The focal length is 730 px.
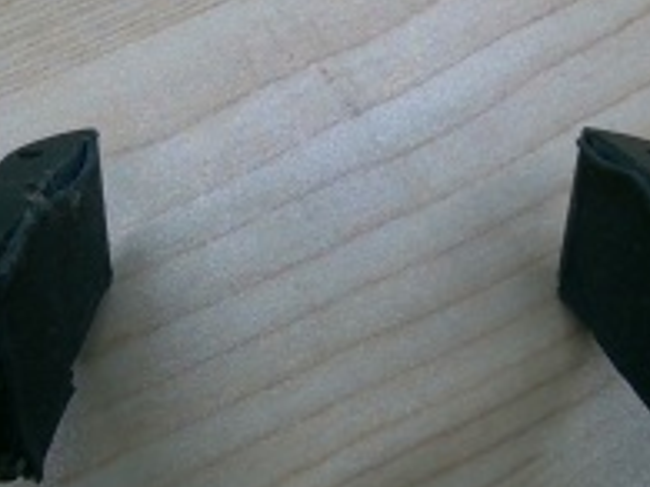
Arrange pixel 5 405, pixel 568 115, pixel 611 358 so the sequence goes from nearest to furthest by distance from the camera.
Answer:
1. pixel 5 405
2. pixel 611 358
3. pixel 568 115

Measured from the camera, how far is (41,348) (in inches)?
2.90

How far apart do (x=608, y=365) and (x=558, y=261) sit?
0.016 meters

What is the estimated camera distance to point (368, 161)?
0.113m

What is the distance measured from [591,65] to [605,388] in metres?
0.054

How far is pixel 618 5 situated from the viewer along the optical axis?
0.128 m

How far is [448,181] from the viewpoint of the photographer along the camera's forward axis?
112 millimetres

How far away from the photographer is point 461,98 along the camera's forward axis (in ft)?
0.388

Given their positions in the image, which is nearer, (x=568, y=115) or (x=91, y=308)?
(x=91, y=308)

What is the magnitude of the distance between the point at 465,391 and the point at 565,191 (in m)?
0.036

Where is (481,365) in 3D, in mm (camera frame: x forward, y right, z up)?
(102, 21, -17)

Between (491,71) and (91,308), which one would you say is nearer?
(91,308)

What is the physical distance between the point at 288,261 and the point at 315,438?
25 millimetres

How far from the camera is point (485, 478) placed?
96 millimetres

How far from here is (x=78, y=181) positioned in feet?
0.275

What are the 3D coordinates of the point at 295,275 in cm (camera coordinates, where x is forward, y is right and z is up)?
(10.5, -0.4, -0.4)

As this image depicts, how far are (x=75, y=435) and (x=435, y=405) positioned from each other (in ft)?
0.157

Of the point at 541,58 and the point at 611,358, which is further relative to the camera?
the point at 541,58

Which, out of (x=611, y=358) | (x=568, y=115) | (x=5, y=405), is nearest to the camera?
(x=5, y=405)

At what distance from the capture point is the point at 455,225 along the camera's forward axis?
0.359ft

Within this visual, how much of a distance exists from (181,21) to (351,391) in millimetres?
68

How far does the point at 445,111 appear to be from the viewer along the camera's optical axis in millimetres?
117

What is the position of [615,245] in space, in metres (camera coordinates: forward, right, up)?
(0.085, 0.033, 0.000)
